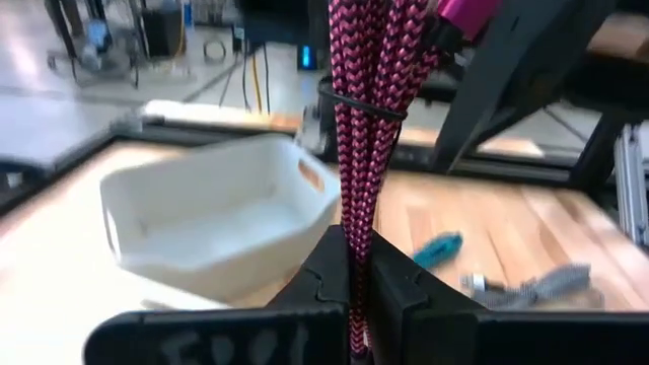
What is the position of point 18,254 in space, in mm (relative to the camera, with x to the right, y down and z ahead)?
(-299, 67, 315)

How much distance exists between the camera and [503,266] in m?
0.34

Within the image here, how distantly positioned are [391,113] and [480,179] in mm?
477

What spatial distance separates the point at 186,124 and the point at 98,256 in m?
0.32

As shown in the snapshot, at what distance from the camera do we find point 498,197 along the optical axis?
1.503 ft

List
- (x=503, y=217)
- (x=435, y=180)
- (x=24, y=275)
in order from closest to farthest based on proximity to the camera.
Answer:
(x=24, y=275)
(x=503, y=217)
(x=435, y=180)

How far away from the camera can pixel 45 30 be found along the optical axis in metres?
3.99

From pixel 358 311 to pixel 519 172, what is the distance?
493 millimetres

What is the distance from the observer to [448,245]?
0.35m

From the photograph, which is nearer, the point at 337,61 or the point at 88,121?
the point at 337,61

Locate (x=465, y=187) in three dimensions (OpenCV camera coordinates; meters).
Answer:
(0.202, 0.001, 0.477)

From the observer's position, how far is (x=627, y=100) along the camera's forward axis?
123 mm

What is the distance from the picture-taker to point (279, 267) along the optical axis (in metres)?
0.31

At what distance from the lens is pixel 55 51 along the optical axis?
3782 millimetres

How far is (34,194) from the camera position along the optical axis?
39.3 cm

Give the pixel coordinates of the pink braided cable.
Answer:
(366, 132)

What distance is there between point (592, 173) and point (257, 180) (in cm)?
47.6

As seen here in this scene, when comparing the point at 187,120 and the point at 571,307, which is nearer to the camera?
the point at 571,307
